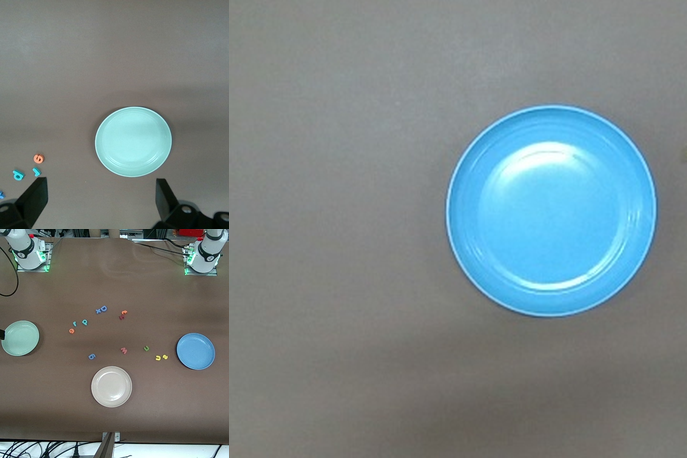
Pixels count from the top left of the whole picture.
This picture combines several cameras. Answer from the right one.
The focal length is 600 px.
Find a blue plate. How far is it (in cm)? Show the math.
Pixel: (552, 208)
Edges: (445, 211), (657, 211)
Apparent span = 657 - 445 = 212 px
Actual span ≈ 20.0 cm
Depth = focal length * actual span / apparent span = 600 * 20.0 / 212 = 56.6 cm
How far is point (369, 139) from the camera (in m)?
0.573
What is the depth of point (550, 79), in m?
0.565
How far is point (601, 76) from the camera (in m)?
0.565
